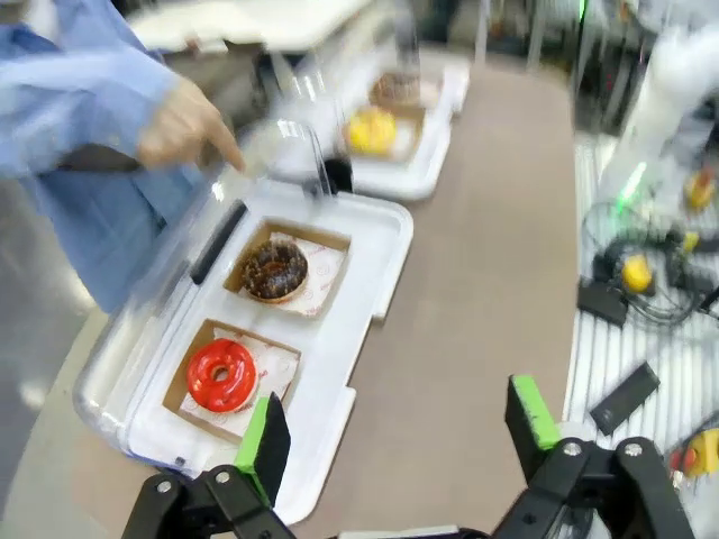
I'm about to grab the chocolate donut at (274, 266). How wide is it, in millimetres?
92 mm
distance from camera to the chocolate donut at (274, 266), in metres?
0.544 m
